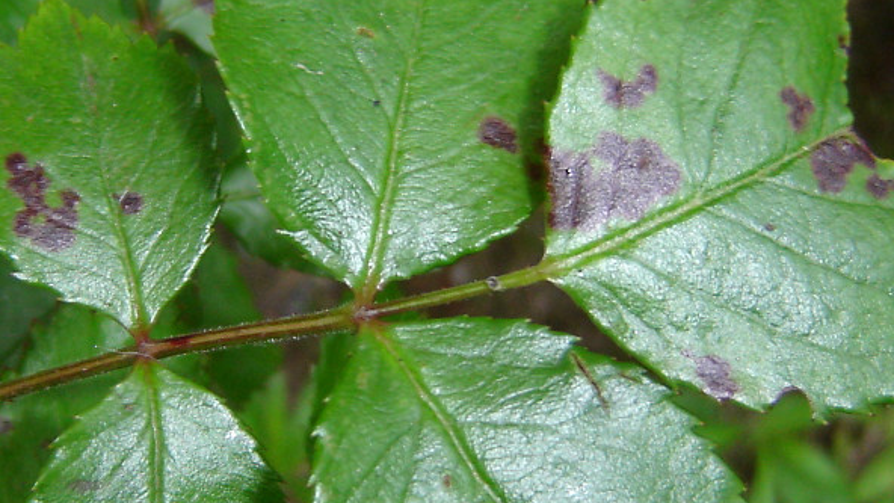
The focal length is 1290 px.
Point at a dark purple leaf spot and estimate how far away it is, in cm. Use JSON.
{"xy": [609, 182], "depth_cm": 10.6}
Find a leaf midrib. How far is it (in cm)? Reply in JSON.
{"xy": [675, 212], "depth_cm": 10.5}
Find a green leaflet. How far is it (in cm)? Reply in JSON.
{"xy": [758, 189], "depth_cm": 10.6}
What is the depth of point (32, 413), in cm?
11.5
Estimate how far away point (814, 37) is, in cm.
10.9
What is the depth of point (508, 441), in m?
0.101
